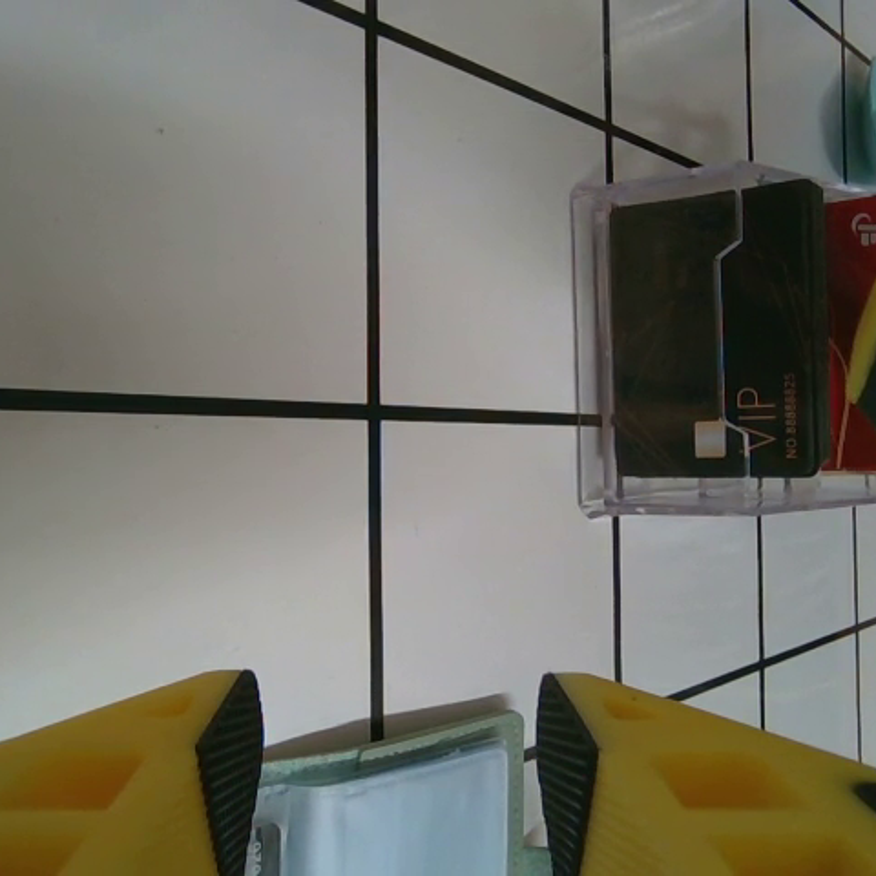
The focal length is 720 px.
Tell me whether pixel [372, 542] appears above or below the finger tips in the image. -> Above.
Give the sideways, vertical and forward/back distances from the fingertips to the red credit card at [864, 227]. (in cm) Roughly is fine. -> 14 cm to the right, 3 cm up, 15 cm forward.
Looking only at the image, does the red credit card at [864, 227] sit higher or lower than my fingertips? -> Higher.
